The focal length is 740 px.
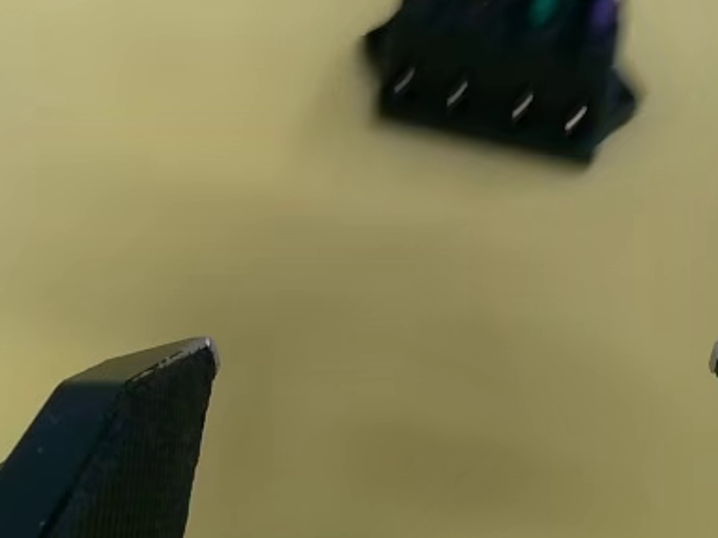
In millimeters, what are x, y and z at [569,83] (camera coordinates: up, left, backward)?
(48, -55, -191)

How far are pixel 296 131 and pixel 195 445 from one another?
0.424 feet

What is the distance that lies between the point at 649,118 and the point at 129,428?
0.599 ft

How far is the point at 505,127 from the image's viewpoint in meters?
0.201

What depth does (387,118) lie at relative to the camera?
21.1 centimetres

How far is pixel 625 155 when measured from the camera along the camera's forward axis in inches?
7.95

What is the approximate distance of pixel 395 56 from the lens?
0.199 metres

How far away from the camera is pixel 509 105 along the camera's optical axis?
19.9 cm

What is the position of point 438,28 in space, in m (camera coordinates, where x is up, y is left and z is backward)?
(0.062, -0.021, -0.193)

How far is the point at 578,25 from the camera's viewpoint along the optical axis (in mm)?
193

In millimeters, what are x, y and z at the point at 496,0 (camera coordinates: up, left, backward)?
(71, -37, -198)

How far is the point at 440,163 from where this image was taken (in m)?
0.203

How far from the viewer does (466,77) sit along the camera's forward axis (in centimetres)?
19.6

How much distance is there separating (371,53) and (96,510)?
17.8 centimetres

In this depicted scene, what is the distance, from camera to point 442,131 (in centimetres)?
20.7
